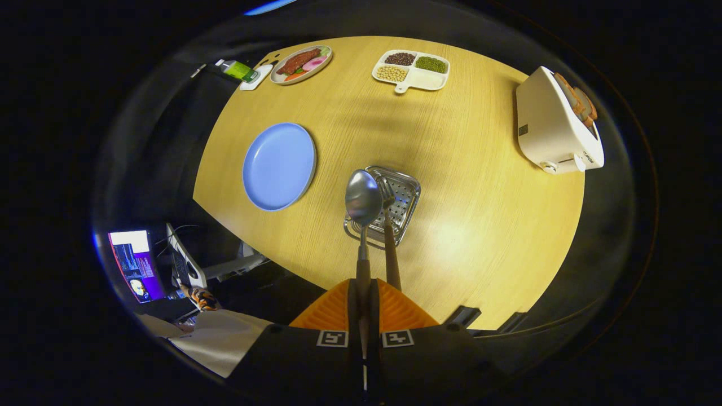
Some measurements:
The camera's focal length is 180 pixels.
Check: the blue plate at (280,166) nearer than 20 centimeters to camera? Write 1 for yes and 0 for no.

0

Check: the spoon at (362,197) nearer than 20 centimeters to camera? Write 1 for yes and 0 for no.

1

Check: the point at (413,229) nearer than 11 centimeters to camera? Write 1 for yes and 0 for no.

0

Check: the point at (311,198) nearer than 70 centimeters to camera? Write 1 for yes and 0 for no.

1

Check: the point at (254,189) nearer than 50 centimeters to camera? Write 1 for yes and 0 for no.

1

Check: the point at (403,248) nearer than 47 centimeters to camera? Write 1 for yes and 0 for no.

1

